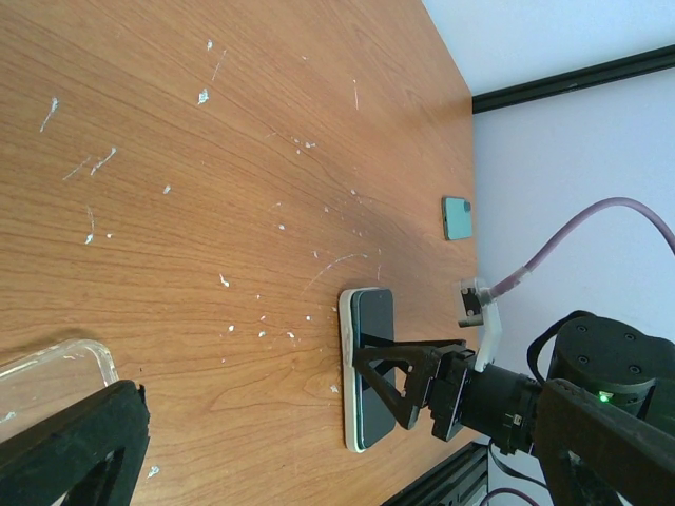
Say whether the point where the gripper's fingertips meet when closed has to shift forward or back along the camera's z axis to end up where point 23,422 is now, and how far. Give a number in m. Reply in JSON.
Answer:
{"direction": "forward", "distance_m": 0.078}

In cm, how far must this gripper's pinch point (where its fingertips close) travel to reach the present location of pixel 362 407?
30.6

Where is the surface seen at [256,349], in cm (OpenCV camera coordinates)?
(-5.5, 6.8, 29.3)

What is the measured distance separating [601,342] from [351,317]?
19.6 cm

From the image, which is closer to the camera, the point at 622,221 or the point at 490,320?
the point at 490,320

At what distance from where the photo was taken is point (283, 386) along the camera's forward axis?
31.4 cm

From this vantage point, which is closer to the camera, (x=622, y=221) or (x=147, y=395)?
(x=147, y=395)

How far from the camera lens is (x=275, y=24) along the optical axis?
1.099ft

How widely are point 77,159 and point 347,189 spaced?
10.13 inches

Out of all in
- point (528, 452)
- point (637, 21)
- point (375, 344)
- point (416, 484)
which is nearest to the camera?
point (528, 452)

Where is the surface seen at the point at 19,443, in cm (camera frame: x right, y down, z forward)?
(-4.9, 2.9, 6.4)

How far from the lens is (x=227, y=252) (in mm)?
276

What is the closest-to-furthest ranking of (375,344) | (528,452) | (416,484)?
(528,452)
(375,344)
(416,484)

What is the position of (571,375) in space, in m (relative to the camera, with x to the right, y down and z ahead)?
(0.146, 0.075, 0.252)

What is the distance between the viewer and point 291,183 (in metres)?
0.34

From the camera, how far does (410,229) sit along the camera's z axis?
550 millimetres

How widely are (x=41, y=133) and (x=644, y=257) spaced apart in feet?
2.82

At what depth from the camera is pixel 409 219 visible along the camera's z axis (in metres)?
0.55

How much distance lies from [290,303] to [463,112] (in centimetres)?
66.0

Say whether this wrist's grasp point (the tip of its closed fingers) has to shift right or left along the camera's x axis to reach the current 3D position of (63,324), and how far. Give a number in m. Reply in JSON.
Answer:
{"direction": "left", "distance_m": 0.126}

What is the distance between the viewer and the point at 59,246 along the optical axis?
189 millimetres

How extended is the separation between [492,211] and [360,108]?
0.52 metres

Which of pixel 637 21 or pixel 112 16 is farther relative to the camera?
pixel 637 21

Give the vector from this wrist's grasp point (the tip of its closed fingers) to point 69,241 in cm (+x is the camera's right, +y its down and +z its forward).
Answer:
(-12.6, -4.1, 9.8)

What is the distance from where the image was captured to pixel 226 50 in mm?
286

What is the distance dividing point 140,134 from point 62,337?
11.3 cm

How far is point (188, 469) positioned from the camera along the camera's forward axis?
0.24 meters
